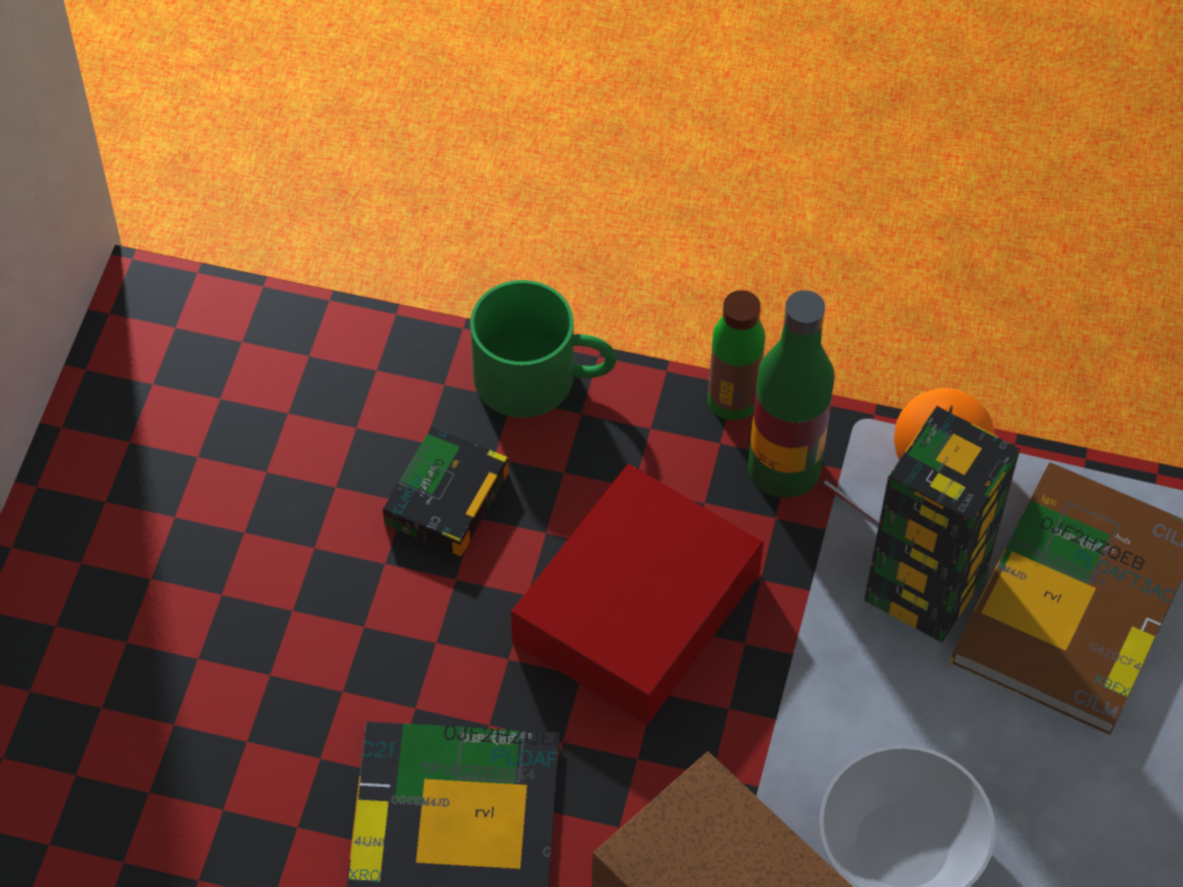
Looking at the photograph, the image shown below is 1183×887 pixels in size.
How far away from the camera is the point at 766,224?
3.208 metres

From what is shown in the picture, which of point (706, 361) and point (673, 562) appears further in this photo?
point (706, 361)

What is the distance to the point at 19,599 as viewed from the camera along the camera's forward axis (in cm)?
214.9

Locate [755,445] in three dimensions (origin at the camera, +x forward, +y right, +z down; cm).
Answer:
(217.0, 13.3, 0.2)

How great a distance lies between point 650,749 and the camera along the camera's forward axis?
2.083 meters

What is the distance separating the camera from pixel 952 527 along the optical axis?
1.993 m

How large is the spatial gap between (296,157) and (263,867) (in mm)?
1402

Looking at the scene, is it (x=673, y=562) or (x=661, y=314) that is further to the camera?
(x=661, y=314)

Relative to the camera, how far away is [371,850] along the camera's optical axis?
2.026 meters

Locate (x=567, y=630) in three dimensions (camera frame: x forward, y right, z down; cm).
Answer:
(208.0, -1.9, 14.5)

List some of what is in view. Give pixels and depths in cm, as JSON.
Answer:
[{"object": "bowl", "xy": [907, 820], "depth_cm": 204.8}, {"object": "mug", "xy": [528, 349], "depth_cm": 227.6}]

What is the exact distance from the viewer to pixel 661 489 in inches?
84.58

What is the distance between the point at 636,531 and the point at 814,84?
1.324 metres

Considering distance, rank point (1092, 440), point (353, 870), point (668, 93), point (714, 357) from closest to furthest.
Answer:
point (353, 870), point (714, 357), point (1092, 440), point (668, 93)

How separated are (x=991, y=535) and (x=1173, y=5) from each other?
4.957 feet

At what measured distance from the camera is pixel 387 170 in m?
3.247

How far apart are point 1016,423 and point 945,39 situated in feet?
1.871

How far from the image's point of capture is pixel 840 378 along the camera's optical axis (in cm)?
309.1
